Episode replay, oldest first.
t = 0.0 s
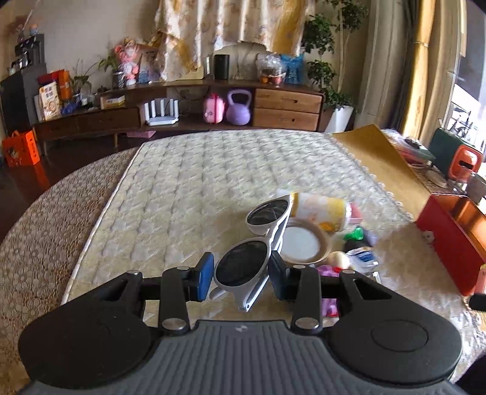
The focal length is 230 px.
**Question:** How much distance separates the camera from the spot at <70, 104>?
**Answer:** 1.46 meters

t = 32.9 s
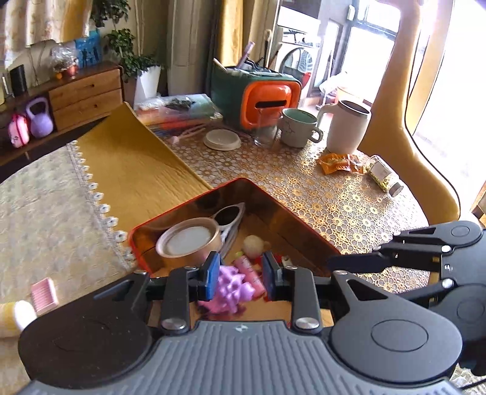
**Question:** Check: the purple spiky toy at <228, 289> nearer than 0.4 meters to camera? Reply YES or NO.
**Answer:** YES

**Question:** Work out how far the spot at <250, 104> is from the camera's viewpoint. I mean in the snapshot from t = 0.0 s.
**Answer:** 1.54 meters

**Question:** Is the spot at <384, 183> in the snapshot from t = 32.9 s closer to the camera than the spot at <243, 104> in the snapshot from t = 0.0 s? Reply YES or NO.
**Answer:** YES

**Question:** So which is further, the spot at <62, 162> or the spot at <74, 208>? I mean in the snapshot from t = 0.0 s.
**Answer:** The spot at <62, 162>

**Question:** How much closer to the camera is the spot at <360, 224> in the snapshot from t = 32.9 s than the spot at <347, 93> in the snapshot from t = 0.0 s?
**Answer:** 1.22 meters

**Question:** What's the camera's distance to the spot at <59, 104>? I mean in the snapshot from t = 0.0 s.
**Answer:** 1.45 meters

